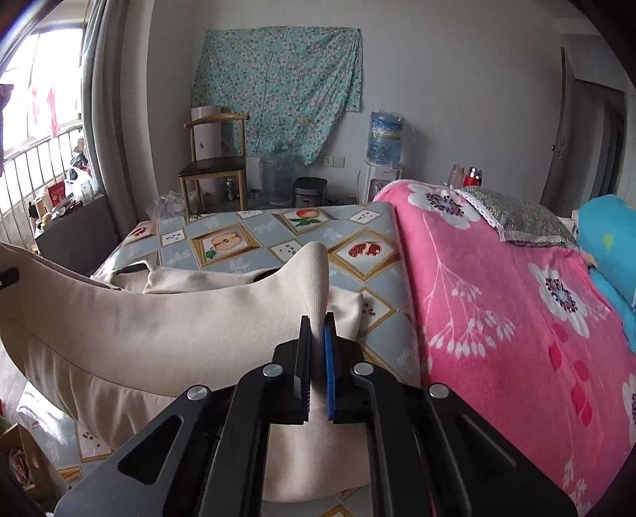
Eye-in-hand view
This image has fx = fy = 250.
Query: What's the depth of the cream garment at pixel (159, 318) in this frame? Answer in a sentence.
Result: Its depth is about 16.6 cm.
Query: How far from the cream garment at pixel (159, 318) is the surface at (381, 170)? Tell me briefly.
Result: Somewhere around 173.8 cm.
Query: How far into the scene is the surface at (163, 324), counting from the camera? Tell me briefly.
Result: 16.1 cm, roughly.
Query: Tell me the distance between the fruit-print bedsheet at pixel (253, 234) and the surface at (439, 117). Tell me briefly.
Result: About 183.3 cm.
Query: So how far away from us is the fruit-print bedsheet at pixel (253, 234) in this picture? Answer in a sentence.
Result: It's about 53.4 cm away.
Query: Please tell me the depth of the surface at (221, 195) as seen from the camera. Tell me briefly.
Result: Estimated at 182.7 cm.
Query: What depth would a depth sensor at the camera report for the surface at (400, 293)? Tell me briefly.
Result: About 35.8 cm from the camera.
